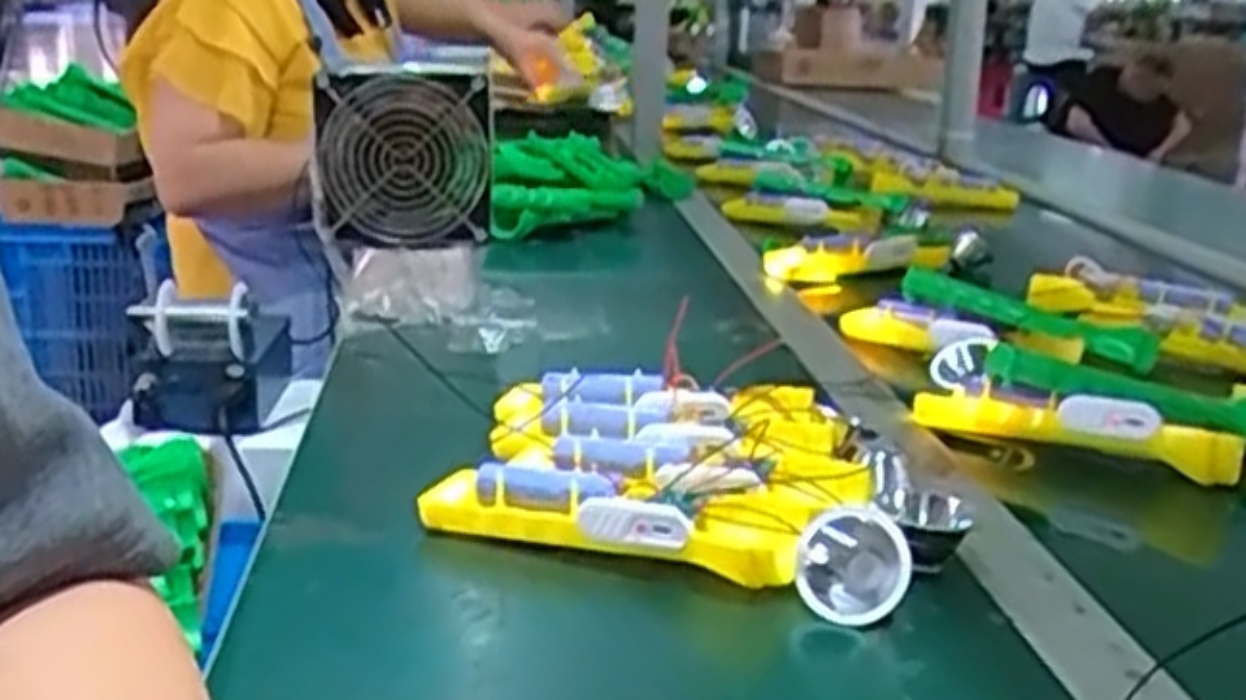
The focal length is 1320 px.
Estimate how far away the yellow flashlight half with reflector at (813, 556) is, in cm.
55.3
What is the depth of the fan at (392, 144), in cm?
92.1
